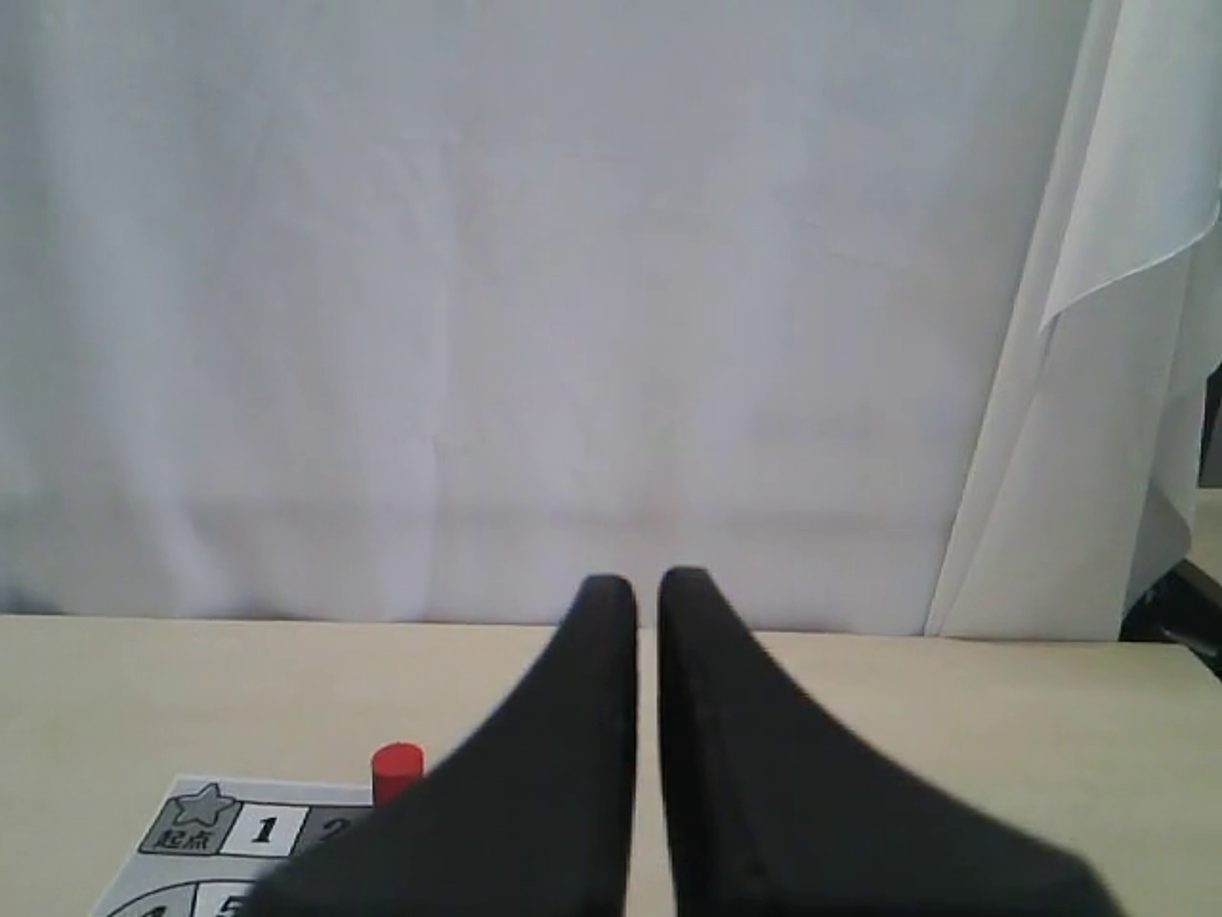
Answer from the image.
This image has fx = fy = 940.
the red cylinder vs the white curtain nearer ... red cylinder
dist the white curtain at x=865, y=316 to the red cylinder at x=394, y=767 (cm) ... 50.7
